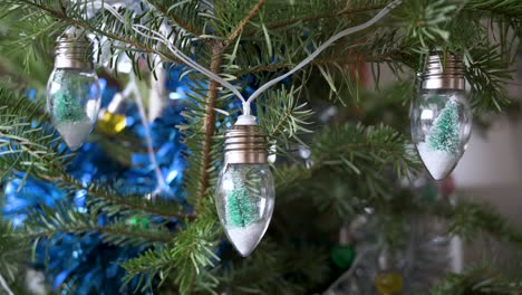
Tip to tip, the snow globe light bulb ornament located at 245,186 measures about 7.9 cm.
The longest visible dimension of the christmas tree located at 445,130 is 2.9 cm.
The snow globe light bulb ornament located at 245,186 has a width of 3.2 cm.
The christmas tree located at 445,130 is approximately 1.6 cm in width.
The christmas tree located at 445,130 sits 51.6 cm from the camera.
